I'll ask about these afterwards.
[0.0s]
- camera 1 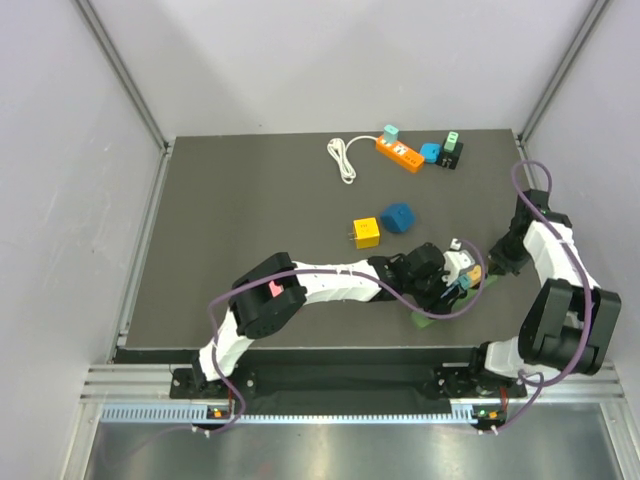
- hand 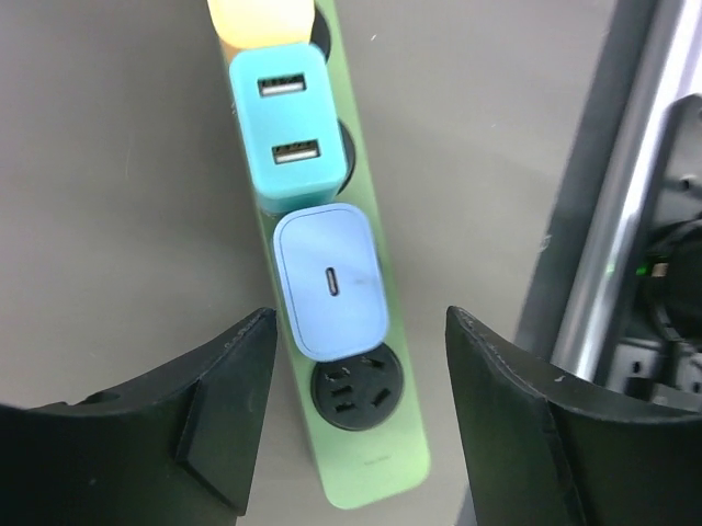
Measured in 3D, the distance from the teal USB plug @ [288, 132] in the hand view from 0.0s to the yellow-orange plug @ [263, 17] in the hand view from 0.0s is 3.2 cm.
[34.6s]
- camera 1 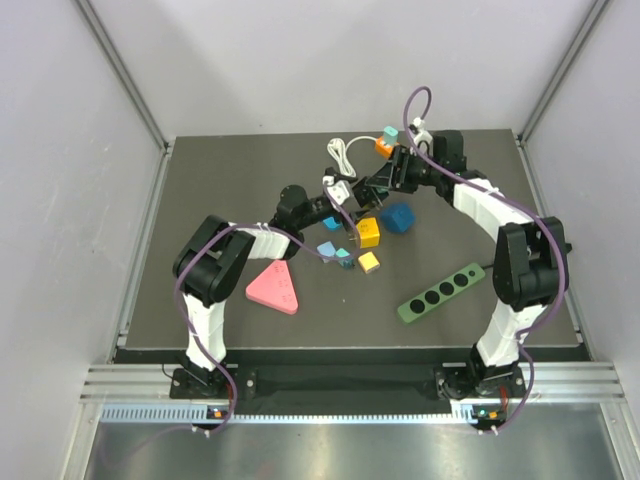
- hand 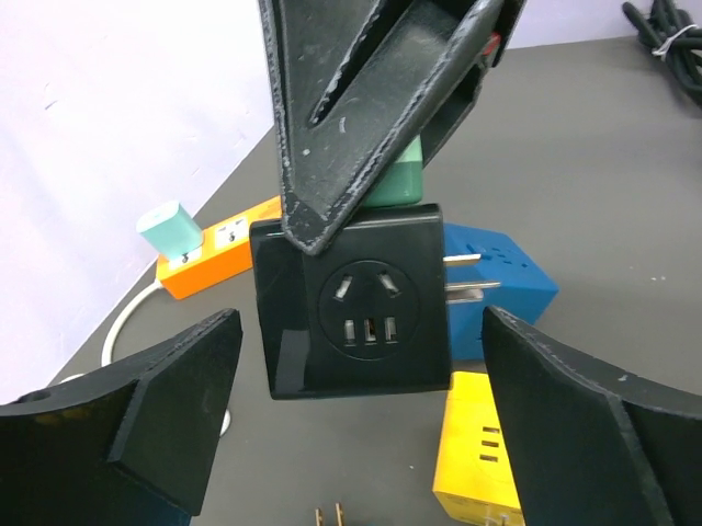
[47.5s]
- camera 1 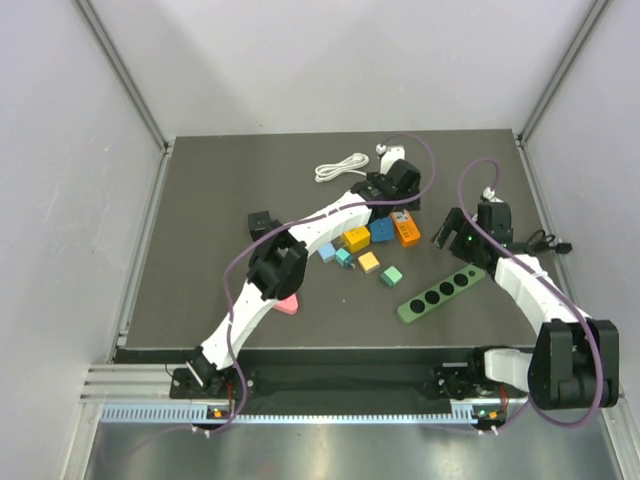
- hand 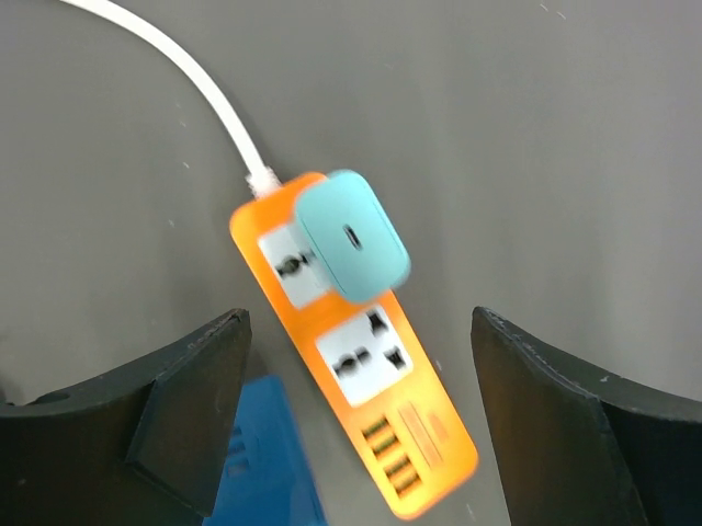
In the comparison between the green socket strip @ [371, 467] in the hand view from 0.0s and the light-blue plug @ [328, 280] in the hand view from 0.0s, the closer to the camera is the light-blue plug.
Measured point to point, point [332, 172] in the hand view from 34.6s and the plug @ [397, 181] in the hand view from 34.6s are 2.1 cm apart.
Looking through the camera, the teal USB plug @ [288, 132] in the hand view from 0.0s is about 11.3 cm away.
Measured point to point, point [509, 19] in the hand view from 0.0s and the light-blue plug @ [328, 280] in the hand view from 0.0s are 17.9 cm apart.
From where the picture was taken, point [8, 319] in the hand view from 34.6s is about 36.7 cm away.
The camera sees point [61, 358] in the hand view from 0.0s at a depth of 16.9 cm.
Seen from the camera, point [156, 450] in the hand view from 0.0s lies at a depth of 6.6 cm.
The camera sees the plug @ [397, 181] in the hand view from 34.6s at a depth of 12.6 cm.
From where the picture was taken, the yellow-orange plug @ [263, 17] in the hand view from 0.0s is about 11.3 cm away.
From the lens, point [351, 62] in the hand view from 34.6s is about 11.0 cm away.
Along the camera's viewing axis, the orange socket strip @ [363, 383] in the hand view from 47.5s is 18.8 cm out.
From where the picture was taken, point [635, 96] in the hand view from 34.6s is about 40.7 cm away.
